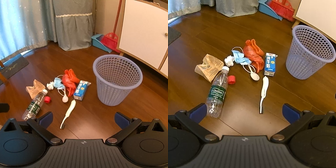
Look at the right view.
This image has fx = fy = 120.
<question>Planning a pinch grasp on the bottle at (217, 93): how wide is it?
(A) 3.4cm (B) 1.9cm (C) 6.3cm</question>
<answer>(C)</answer>
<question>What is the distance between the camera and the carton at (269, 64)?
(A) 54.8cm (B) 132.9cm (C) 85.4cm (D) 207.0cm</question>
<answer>(A)</answer>
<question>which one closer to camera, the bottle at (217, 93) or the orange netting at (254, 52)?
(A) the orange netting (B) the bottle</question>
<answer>(B)</answer>
